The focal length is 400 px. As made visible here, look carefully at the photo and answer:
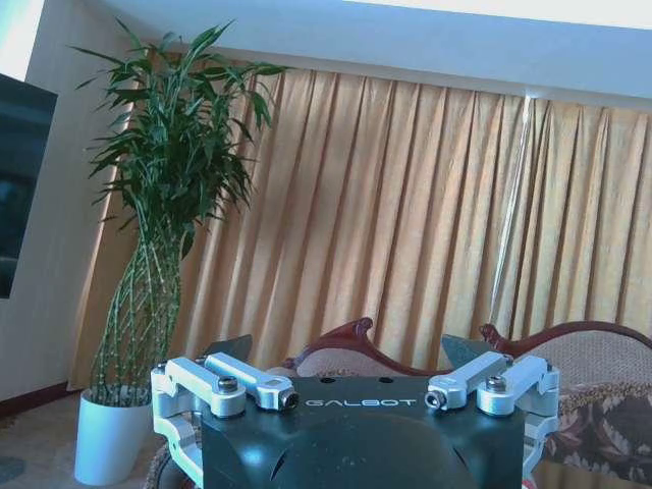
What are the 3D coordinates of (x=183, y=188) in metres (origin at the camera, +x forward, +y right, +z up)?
(1.796, -0.643, 0.272)

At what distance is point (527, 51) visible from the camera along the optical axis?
74.73 inches

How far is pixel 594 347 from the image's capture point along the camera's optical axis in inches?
68.25

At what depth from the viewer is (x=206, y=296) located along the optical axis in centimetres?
252.4

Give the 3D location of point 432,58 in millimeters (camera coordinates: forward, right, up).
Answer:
(2109, 555, 1010)

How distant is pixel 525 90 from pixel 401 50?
83.1 centimetres

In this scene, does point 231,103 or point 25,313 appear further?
point 231,103

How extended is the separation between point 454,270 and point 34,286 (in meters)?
2.390

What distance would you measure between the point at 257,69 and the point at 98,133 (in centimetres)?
110.1

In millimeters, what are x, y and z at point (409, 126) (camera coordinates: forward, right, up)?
(2505, 510, 768)

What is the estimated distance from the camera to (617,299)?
2.304 metres

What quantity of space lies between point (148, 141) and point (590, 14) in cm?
194.0

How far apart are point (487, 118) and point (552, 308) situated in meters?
1.208

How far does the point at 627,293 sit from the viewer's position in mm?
2306

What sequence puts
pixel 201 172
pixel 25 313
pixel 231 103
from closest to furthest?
pixel 201 172 → pixel 25 313 → pixel 231 103

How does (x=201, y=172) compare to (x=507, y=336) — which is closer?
(x=201, y=172)

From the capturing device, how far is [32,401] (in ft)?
7.517

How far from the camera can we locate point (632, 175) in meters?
2.363

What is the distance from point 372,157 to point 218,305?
4.409ft

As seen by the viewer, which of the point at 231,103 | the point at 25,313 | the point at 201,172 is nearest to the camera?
the point at 201,172

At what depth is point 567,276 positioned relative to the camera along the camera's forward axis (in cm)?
235.3

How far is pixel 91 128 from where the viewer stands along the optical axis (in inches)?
94.40

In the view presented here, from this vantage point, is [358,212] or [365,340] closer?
[365,340]
